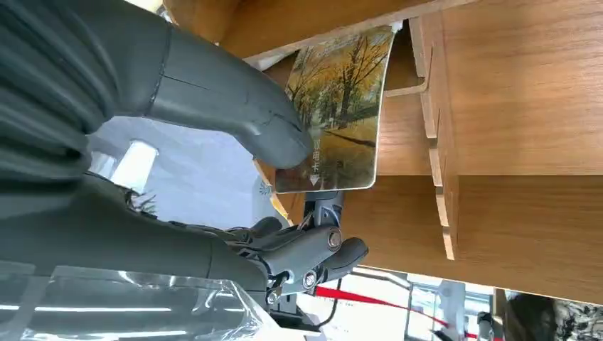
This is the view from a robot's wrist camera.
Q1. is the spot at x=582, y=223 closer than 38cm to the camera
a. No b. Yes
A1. b

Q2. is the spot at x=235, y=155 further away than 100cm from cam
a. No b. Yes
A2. b

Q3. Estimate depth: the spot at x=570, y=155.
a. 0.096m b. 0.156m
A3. b

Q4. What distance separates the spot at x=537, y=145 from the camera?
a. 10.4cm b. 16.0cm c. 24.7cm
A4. b

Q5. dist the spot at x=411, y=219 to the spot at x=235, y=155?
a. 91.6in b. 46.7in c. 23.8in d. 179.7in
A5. a

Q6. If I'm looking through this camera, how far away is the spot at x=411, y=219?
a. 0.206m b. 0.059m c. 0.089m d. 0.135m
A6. a

